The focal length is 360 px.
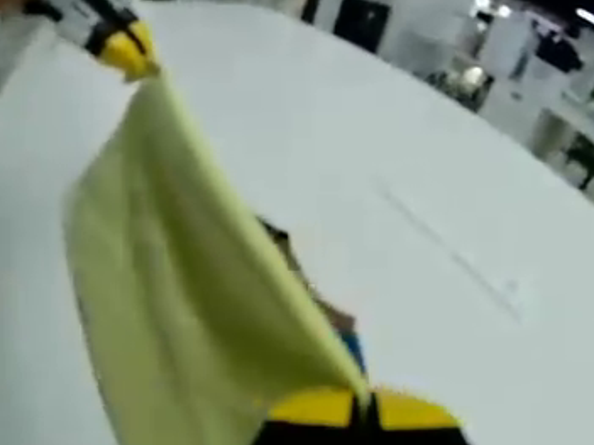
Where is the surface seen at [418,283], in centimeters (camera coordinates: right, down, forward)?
(13.1, 6.7, 36.6)

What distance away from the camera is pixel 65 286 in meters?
0.273

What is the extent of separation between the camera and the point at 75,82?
0.588 m

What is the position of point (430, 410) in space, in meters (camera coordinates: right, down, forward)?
(0.037, 0.056, 0.089)

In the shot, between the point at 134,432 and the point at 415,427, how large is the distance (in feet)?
0.630

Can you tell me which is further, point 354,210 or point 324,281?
point 354,210

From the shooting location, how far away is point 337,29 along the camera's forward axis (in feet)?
8.413

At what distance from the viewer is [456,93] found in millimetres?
2622

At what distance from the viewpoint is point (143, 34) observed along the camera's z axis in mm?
267

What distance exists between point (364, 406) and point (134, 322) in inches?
7.65

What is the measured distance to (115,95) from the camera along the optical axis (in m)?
0.567

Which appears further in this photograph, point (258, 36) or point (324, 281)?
point (258, 36)

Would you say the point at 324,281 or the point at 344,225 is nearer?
the point at 324,281

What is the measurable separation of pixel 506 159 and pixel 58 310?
0.867 metres

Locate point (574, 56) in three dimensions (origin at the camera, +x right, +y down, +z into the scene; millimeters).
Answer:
(3227, -2049, 2960)

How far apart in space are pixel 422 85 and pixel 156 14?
106.0 cm

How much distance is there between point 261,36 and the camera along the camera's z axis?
3.517 ft

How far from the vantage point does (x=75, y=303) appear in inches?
10.39

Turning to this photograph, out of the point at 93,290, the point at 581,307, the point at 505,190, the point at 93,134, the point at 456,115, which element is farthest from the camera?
the point at 456,115

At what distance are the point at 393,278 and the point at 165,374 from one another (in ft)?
0.825

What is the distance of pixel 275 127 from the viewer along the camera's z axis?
574 mm

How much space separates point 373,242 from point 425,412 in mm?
321

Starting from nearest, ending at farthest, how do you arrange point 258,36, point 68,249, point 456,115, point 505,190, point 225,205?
1. point 225,205
2. point 68,249
3. point 505,190
4. point 456,115
5. point 258,36
